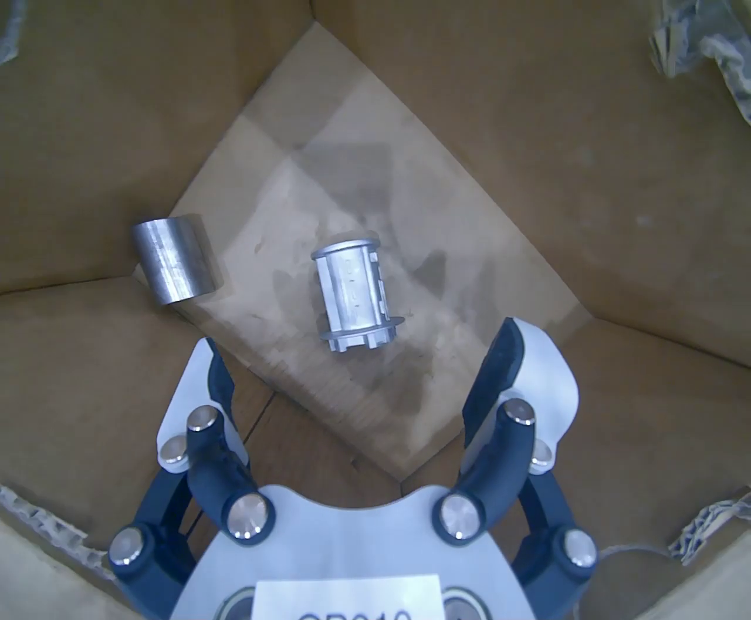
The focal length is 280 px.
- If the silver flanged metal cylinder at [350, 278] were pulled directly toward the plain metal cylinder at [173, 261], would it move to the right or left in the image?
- Left.
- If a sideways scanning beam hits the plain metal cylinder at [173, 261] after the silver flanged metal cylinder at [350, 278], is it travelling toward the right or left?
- Left.
